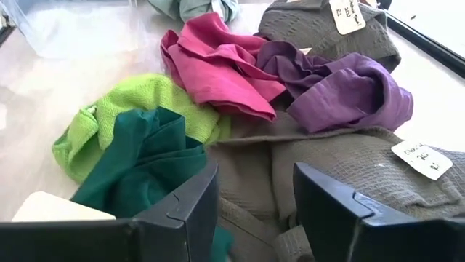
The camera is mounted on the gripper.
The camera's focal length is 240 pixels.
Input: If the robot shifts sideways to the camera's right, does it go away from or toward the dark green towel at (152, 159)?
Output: Away from.
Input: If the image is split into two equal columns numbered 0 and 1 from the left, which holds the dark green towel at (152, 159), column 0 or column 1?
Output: Column 0.
